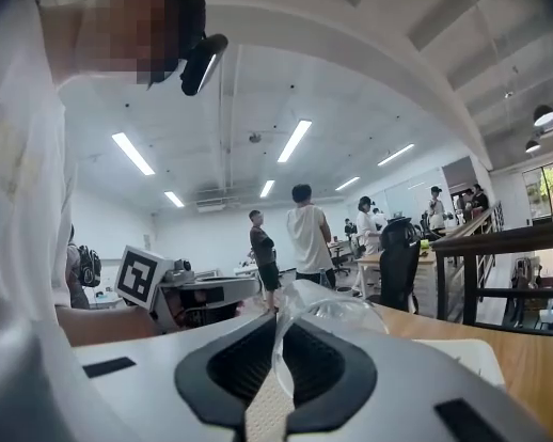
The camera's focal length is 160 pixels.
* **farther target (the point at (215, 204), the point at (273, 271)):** the point at (215, 204)
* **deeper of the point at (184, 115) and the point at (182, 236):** the point at (182, 236)
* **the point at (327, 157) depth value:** 4.8 meters
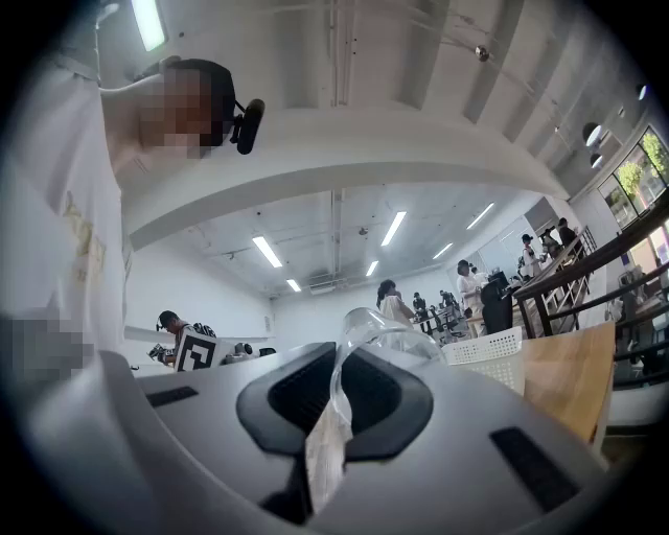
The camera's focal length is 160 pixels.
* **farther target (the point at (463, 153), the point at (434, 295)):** the point at (434, 295)
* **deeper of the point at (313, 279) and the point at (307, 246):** the point at (313, 279)
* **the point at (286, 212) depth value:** 2.8 meters
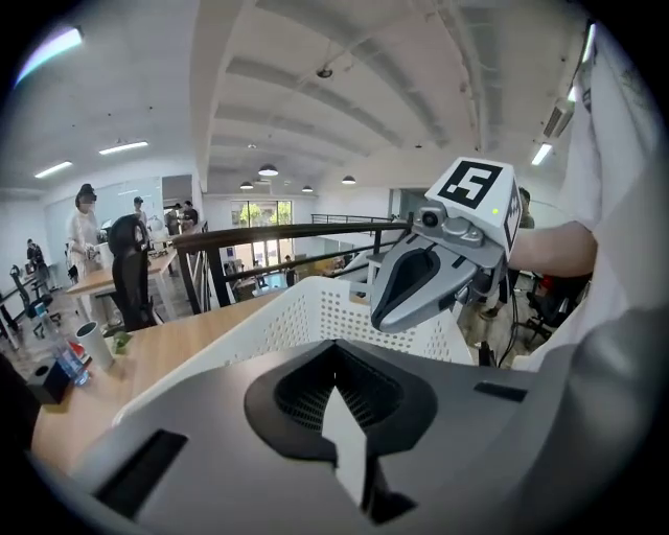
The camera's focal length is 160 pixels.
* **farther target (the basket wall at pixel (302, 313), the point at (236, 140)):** the point at (236, 140)
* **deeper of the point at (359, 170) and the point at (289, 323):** the point at (359, 170)
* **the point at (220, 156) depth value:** 4.0 meters
